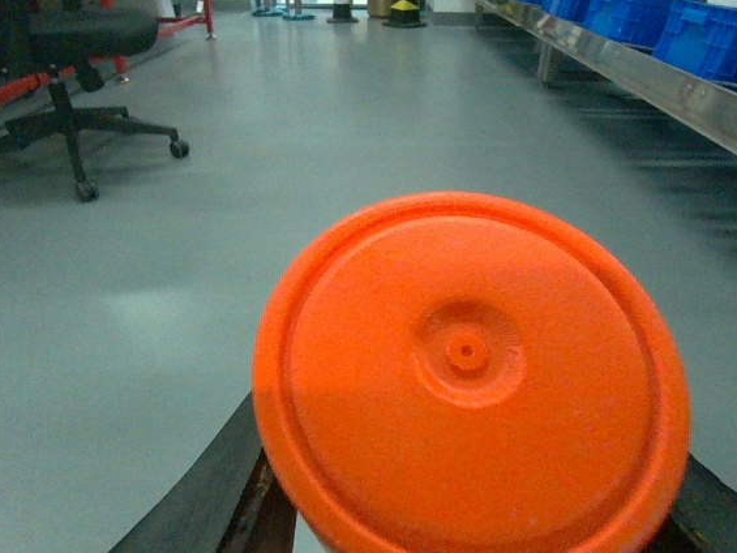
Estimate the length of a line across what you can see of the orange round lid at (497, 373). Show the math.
Physical span ~ 5.3 cm
Opposite edges: (253, 373), (682, 373)
Span in pixels = 682 - 253 = 429 px
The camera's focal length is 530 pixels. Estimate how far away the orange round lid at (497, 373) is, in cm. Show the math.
Depth = focal length * physical span / span in pixels = 530 * 5.3 / 429 = 6.5 cm
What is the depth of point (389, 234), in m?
0.066
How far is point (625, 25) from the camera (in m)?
1.565
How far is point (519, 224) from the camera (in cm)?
6.7
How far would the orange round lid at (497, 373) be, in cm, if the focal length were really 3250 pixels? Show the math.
Depth = focal length * physical span / span in pixels = 3250 * 5.3 / 429 = 40.2 cm
